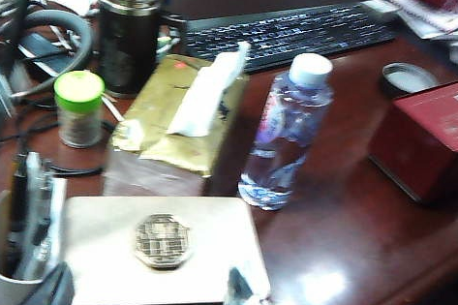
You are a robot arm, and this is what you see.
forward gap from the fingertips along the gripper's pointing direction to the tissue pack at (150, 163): 10 in
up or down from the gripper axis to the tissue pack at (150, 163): down
